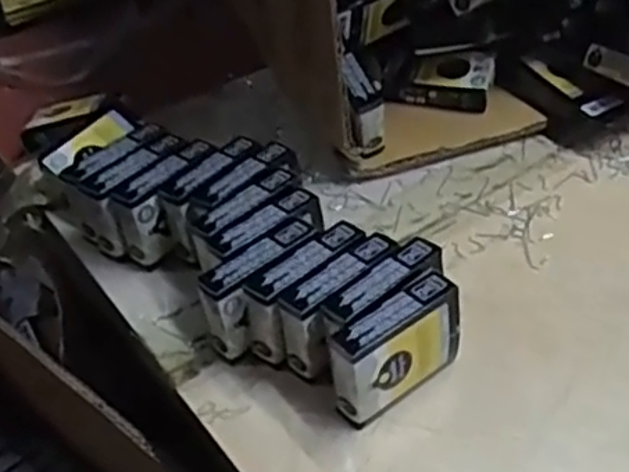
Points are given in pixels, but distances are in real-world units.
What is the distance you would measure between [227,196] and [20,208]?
18.0 centimetres

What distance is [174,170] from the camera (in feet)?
1.67

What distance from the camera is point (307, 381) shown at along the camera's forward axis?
1.447 ft

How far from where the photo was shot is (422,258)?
432 mm

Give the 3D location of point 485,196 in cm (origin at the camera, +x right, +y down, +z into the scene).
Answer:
(11.7, -2.7, 55.7)

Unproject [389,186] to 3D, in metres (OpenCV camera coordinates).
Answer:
(0.053, -0.035, 0.572)

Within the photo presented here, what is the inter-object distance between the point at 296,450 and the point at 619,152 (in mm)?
329

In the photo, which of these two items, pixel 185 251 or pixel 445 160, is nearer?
pixel 185 251

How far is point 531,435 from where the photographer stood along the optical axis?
0.41 meters

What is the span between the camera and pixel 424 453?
405 millimetres

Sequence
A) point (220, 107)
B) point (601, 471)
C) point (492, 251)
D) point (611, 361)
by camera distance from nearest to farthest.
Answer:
point (601, 471)
point (611, 361)
point (492, 251)
point (220, 107)

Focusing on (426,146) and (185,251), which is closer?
(185,251)

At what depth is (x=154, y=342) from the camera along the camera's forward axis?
482 millimetres

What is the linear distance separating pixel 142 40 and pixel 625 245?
54.0 cm

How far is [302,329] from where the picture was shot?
416mm

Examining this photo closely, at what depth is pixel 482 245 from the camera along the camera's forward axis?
1.704 ft

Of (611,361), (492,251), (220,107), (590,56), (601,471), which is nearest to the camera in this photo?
(601,471)

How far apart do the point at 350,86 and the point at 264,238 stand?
0.456 feet

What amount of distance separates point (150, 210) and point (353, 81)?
159 millimetres

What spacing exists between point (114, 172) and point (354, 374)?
211 millimetres

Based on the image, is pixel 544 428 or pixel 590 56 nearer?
pixel 544 428

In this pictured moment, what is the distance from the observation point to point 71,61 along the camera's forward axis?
2.433ft

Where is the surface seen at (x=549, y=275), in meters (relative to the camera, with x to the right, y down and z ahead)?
(0.142, 0.024, 0.490)
